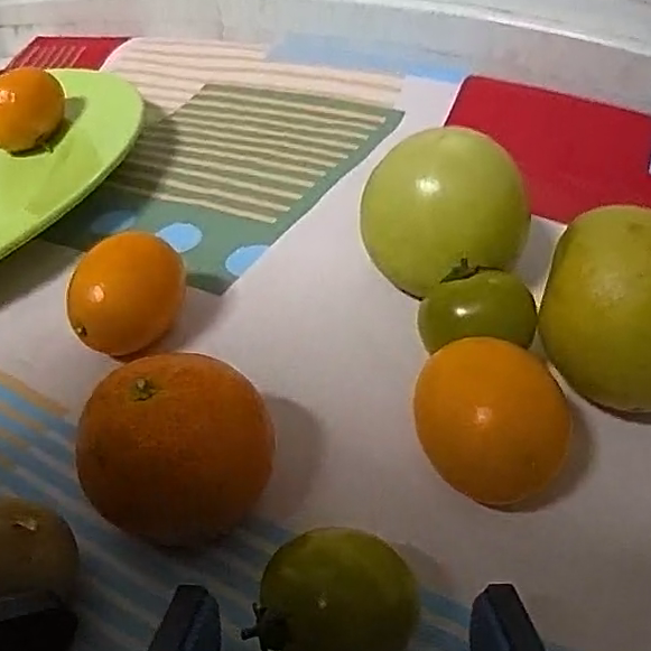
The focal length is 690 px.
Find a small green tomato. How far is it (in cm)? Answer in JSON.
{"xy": [334, 616], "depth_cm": 11.1}
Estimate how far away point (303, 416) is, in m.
0.17
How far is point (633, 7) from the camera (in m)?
0.24
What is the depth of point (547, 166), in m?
0.24
